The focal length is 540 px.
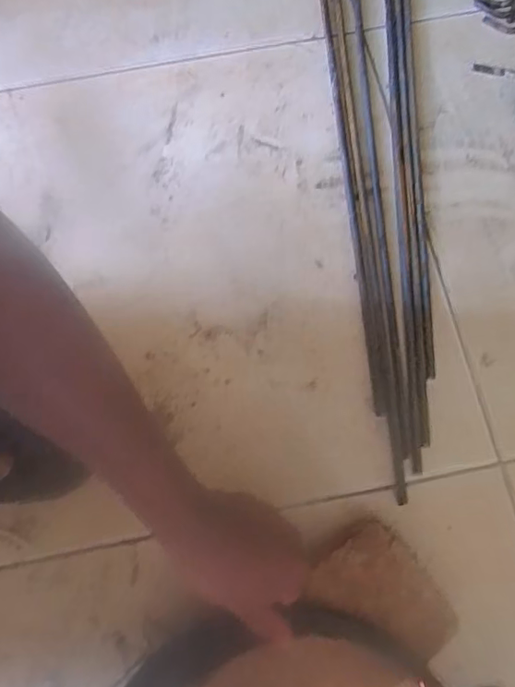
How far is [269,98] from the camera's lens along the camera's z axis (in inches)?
22.62

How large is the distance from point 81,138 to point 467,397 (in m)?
0.484

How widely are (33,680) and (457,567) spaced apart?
1.229ft

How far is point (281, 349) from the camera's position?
530 mm

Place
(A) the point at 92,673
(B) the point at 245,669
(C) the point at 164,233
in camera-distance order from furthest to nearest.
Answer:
(C) the point at 164,233
(A) the point at 92,673
(B) the point at 245,669

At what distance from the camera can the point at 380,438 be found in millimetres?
514

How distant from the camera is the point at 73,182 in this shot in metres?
0.568

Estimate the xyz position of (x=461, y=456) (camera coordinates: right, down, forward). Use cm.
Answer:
(18.7, 10.2, 51.3)

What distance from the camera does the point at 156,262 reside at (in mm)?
541

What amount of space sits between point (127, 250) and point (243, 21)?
30.3 cm

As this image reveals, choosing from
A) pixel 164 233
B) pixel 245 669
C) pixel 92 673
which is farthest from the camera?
pixel 164 233

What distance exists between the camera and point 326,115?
1.875 feet

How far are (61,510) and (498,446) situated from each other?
40.6 cm

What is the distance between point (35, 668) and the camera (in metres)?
0.477

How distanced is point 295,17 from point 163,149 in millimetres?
221

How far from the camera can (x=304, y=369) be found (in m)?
0.528

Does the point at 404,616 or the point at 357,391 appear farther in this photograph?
the point at 357,391

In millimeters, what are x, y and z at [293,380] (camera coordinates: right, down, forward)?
(35, 35, 527)

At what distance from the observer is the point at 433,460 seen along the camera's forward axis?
1.673ft

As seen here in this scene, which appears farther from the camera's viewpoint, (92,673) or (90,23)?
(90,23)

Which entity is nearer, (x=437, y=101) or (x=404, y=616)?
(x=404, y=616)

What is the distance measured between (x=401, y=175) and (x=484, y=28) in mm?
214

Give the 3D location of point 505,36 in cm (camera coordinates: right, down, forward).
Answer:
(28.1, -35.0, 59.6)
